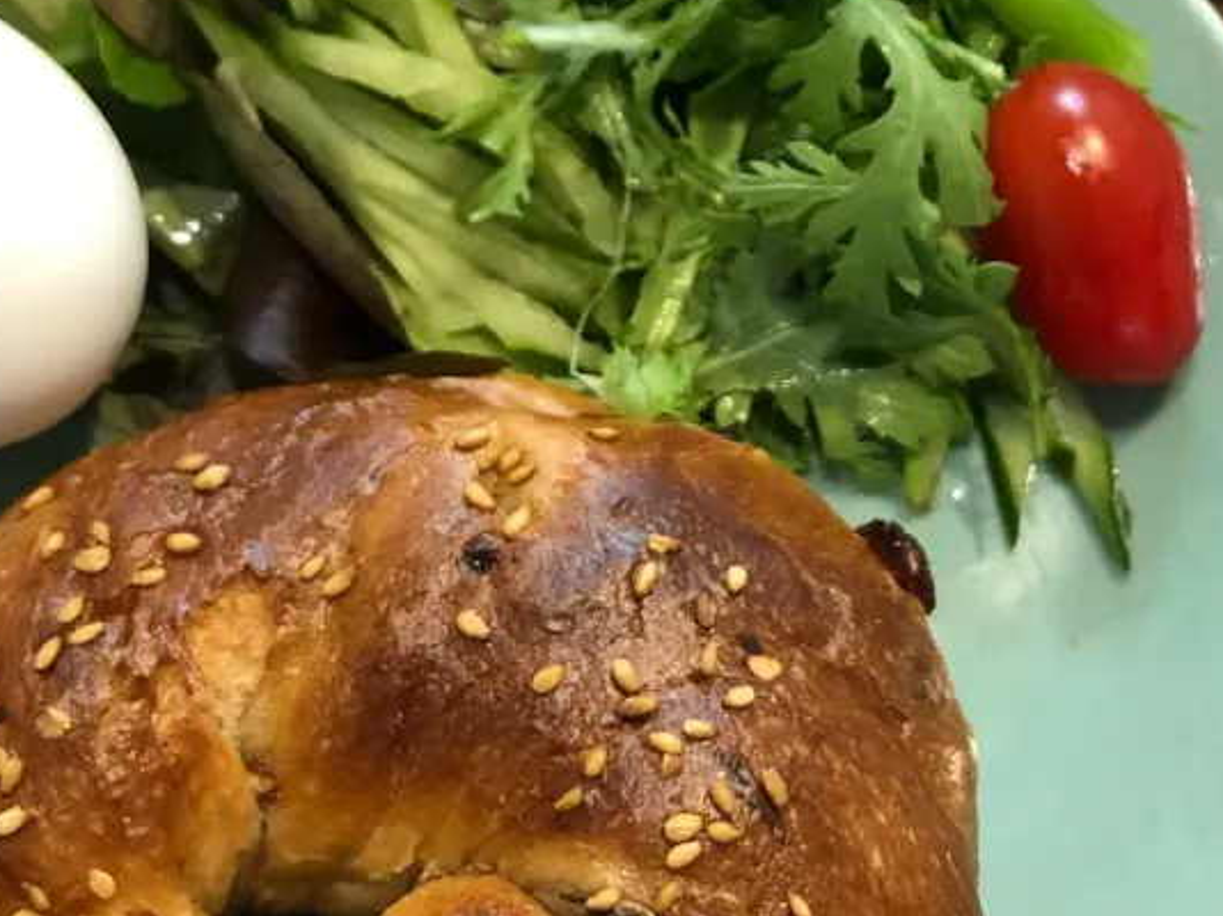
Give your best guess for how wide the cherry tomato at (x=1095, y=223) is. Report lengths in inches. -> roughly 0.9 inches
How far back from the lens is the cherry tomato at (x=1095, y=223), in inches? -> roughly 13.9 inches
